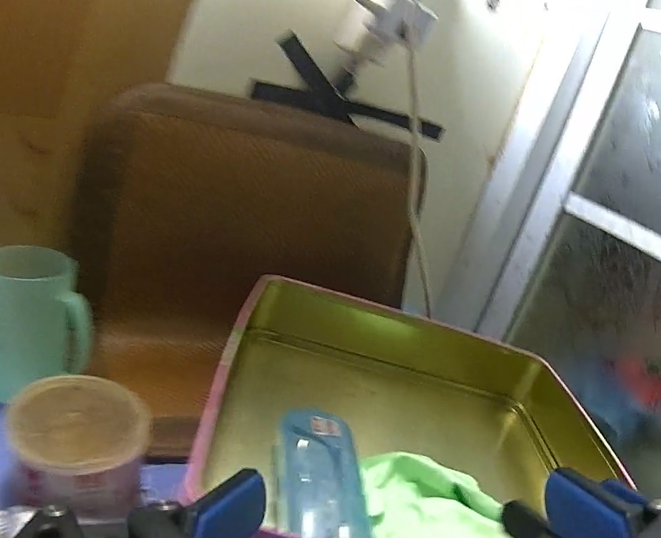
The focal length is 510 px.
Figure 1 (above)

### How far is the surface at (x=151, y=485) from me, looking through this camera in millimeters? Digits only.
281

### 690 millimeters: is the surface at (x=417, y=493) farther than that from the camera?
no

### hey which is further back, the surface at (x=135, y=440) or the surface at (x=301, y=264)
surface at (x=301, y=264)

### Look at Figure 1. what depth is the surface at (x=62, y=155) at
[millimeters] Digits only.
384

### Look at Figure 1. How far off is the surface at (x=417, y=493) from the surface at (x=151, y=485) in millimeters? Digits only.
178

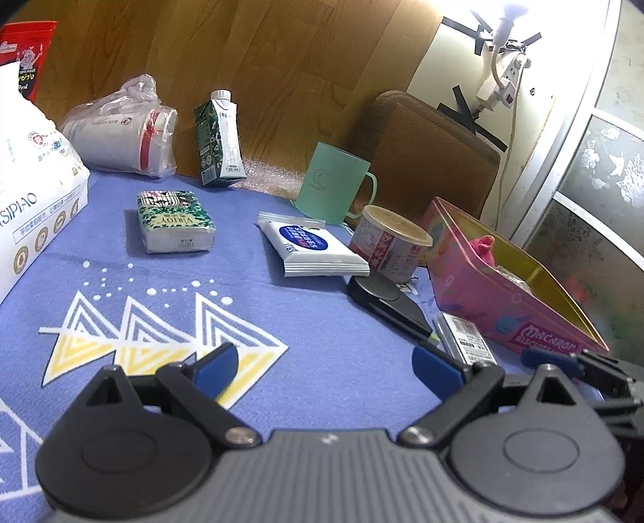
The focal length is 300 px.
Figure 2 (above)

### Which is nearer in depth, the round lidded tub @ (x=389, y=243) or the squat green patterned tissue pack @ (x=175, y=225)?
squat green patterned tissue pack

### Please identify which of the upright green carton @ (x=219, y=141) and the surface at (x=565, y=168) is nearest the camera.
upright green carton @ (x=219, y=141)

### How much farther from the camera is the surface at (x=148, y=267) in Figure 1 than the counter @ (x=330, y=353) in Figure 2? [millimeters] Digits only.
238

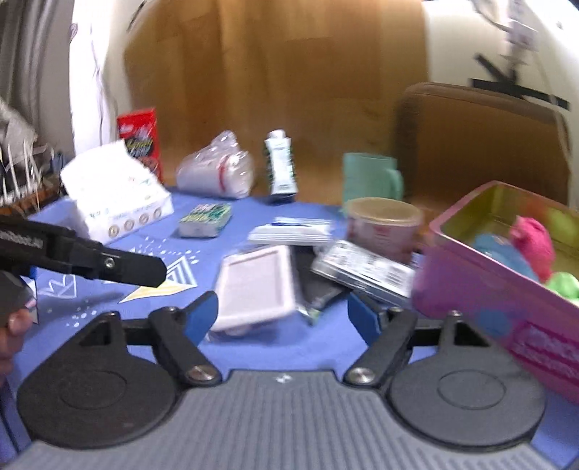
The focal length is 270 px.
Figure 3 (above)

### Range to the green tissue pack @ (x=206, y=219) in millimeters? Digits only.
330

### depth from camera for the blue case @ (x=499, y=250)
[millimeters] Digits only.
205

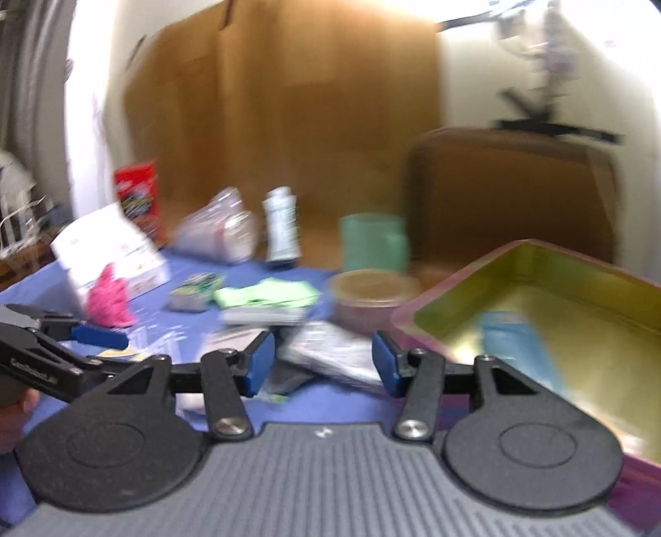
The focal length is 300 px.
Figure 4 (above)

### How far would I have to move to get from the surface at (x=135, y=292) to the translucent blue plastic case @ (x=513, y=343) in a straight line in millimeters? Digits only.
466

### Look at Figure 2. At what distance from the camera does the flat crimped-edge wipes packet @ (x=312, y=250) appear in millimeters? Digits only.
245

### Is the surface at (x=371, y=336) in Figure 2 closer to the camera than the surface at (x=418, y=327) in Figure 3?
no

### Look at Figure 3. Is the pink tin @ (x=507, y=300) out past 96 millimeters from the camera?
yes

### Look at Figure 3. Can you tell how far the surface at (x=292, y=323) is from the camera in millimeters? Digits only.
194

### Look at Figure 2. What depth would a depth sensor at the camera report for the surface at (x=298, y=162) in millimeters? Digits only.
461

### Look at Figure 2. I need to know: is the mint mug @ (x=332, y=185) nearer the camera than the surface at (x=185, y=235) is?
no

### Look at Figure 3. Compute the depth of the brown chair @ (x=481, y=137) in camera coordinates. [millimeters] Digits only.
326

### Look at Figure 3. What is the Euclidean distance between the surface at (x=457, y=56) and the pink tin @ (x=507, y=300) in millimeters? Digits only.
420

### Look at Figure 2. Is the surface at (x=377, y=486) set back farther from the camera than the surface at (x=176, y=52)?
no

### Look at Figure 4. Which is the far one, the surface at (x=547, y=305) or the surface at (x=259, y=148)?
surface at (x=259, y=148)

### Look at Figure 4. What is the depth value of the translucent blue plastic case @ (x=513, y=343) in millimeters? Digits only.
217

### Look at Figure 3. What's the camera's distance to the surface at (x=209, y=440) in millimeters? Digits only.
36

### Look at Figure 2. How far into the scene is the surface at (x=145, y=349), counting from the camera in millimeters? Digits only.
131

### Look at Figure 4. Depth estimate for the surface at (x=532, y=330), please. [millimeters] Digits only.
227

